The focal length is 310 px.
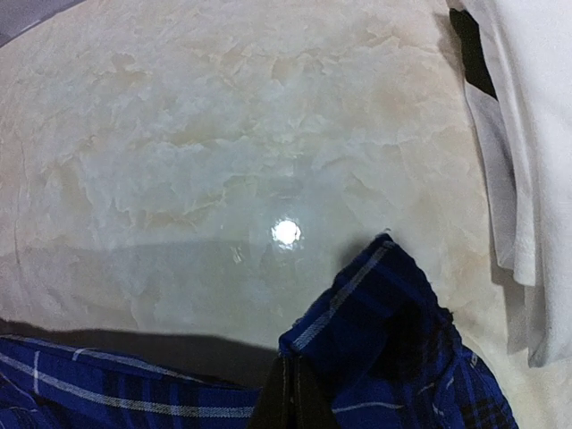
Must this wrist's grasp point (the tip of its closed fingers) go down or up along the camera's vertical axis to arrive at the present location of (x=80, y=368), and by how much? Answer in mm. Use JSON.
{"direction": "down", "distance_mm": 42}

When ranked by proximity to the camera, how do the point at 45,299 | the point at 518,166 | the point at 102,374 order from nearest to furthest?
the point at 518,166
the point at 102,374
the point at 45,299

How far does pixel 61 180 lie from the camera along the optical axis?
0.189 m

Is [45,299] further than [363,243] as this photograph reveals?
Yes

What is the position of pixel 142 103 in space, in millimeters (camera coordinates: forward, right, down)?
(187, -101, -77)

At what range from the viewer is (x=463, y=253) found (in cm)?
14.9

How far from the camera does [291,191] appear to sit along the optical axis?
0.165 metres

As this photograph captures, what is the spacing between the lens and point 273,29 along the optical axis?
0.599ft

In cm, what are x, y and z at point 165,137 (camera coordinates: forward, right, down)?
(18.0, -7.8, -4.9)

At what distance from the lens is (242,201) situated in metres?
0.168

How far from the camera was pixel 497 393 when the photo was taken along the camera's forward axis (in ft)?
0.414

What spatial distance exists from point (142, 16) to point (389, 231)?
255 mm

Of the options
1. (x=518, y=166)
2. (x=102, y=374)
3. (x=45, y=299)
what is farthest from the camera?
(x=45, y=299)

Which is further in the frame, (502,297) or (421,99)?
(421,99)

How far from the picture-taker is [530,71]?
8.4 cm

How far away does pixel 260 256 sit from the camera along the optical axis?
6.39 inches

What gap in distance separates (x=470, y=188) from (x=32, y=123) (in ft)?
1.150

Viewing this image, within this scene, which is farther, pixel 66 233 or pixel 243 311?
pixel 66 233

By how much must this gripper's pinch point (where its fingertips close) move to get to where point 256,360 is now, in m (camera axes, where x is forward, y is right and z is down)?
(0.061, -0.018, 0.028)

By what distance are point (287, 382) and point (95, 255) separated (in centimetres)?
16.5

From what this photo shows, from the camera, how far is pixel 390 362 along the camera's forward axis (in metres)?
0.135

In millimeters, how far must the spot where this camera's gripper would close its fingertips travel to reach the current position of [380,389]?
76

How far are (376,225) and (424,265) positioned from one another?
0.035 meters

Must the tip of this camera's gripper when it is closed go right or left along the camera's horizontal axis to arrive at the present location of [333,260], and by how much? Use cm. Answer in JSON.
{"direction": "right", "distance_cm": 2.3}

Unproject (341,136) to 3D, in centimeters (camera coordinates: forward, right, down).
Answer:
(16.6, 3.0, -4.3)

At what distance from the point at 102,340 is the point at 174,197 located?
111 mm

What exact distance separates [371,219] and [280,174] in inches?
2.17
